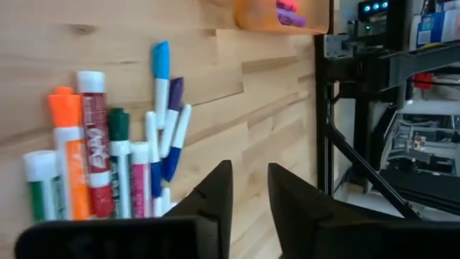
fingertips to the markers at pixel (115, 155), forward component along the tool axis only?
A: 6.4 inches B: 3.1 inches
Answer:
B
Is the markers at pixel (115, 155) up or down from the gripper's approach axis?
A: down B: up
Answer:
A
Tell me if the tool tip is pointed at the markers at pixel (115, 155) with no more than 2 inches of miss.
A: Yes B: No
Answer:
B
